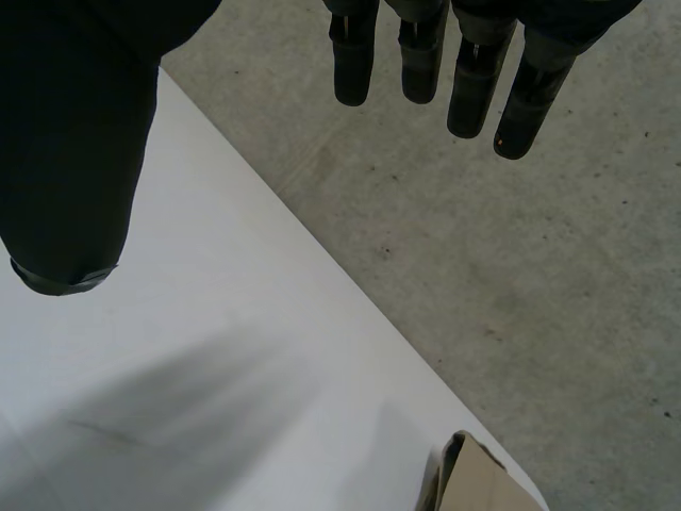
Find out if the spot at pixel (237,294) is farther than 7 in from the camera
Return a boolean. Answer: true
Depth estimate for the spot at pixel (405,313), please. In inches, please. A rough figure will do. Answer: 27 in
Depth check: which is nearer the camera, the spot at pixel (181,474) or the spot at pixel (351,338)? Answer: the spot at pixel (181,474)
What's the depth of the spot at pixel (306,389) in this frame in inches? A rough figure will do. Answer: 15 in
